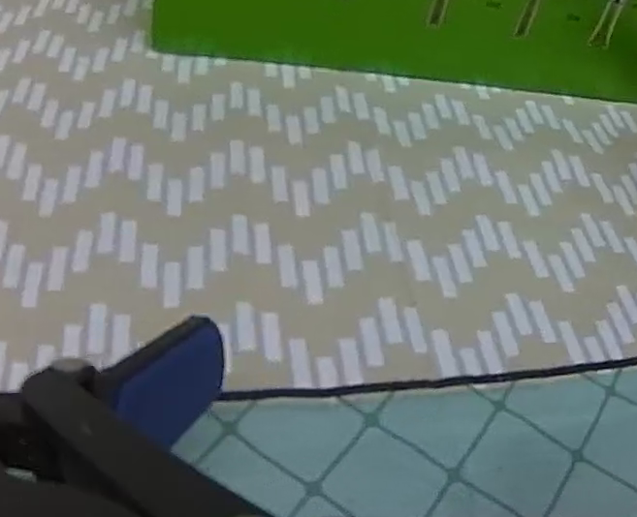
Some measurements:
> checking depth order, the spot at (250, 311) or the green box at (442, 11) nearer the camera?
That would be the spot at (250, 311).
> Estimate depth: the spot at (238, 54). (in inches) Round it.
Around 11 in.
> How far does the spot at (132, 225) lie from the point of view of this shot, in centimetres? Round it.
Its depth is about 22 cm.
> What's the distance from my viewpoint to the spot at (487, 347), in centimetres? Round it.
Maybe 20 cm.
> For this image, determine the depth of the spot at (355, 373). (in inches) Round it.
It's about 8 in away.
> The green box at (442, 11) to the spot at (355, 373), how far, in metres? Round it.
Roughly 0.15 m in a straight line.
